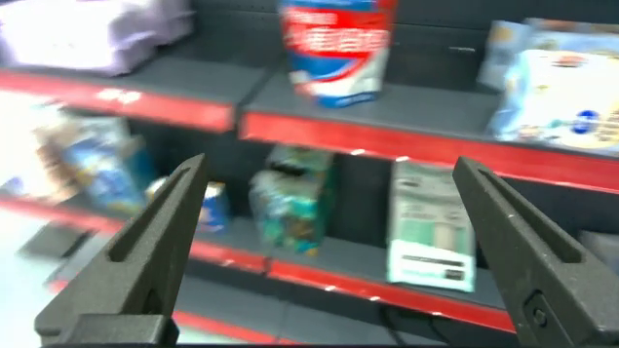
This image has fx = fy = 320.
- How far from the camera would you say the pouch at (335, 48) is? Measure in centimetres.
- It's about 43.8 centimetres away.
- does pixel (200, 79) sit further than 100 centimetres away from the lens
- Nope.
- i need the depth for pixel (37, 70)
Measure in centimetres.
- Roughly 53.9 centimetres from the viewpoint.
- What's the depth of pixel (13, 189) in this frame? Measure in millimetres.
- It's roughly 826 millimetres from the lens.
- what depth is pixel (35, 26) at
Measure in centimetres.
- Close to 49.7 centimetres.
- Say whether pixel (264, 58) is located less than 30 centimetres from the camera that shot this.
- Nope.
